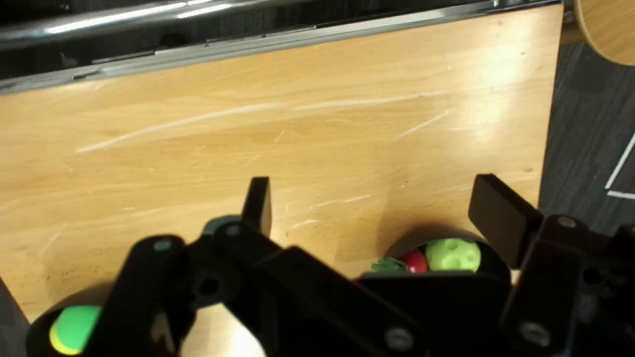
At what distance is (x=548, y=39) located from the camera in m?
0.39

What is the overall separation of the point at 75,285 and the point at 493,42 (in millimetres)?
604

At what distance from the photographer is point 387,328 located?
0.227 feet

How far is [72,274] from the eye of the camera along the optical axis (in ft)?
1.60

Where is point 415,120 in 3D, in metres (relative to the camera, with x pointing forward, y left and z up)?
(0.423, -0.112, 0.070)

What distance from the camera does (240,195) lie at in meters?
0.45

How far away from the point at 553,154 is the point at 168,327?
1644 millimetres

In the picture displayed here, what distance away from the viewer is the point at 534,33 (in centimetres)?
38.4

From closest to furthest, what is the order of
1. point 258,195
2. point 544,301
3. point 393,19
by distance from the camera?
point 544,301 < point 258,195 < point 393,19

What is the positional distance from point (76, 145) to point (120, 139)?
0.05m

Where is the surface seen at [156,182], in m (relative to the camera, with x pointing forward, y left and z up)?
(0.439, 0.196, -0.003)

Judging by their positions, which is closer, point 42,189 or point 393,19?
point 393,19

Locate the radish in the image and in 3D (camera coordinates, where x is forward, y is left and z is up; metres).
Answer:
[414,261], at (0.449, -0.118, -0.099)

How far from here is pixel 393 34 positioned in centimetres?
37.9

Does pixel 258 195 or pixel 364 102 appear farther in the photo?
pixel 364 102

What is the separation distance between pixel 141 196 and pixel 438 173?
1.207 ft

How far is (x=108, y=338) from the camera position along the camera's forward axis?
0.07 meters

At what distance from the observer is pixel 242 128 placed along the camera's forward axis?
0.42 m
